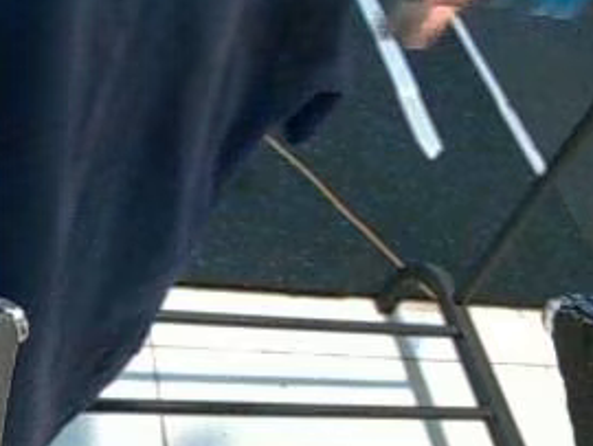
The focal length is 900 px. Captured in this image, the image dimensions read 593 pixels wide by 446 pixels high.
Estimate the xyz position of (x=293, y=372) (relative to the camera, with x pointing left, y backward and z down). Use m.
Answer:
(0.004, -1.028, 0.173)

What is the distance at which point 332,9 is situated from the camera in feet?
1.611

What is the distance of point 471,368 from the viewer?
110.2 cm

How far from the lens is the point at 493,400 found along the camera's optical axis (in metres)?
1.066

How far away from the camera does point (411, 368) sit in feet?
3.609

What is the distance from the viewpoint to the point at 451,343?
115.8 centimetres

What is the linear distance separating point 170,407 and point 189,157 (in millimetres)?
495

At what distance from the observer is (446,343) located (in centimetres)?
115.4

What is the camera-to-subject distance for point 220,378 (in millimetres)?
984

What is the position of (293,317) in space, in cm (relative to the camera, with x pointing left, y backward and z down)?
(0.4, -105.2, 11.2)

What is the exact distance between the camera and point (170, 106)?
46.0 cm

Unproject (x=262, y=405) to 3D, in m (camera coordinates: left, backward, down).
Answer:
(0.037, -0.972, 0.200)

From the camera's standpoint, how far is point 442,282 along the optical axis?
118.3cm
